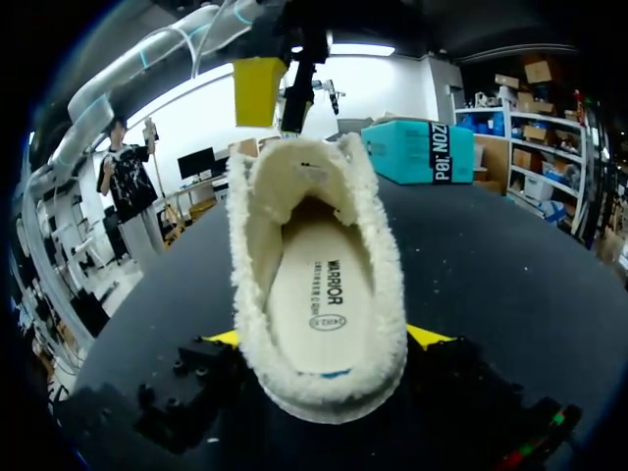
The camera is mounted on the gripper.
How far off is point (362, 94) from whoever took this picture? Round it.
260 centimeters
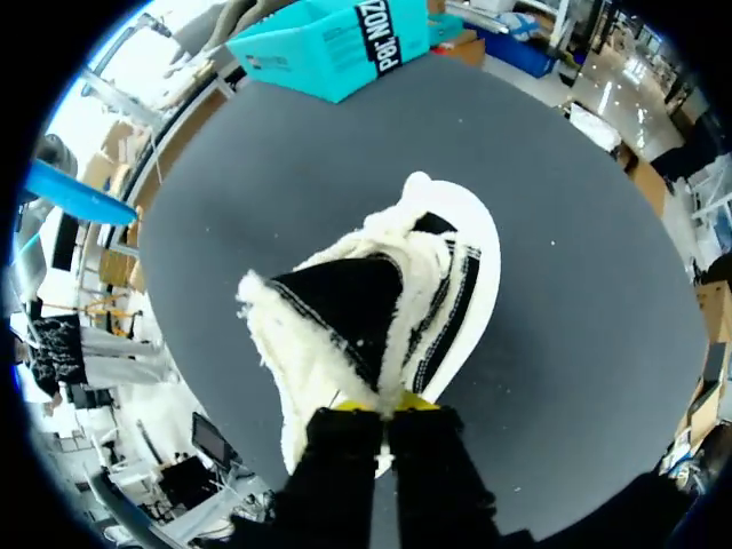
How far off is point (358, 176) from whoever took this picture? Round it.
24 centimeters
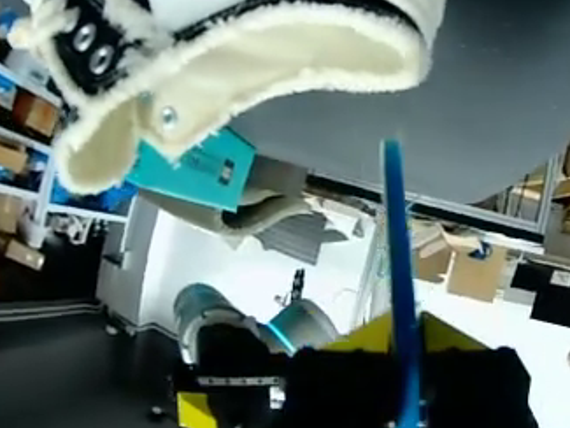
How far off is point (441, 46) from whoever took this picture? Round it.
18 centimeters
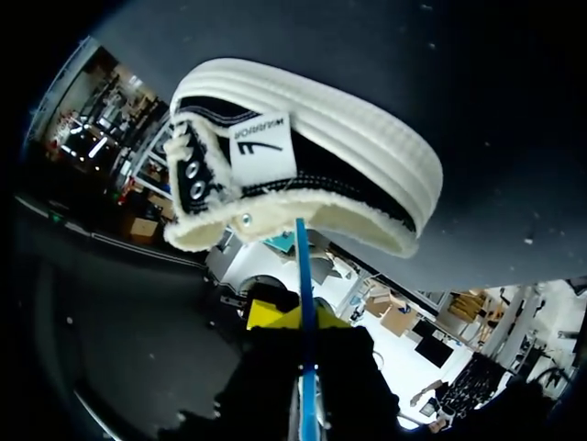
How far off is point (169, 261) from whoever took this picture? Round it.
336 centimeters
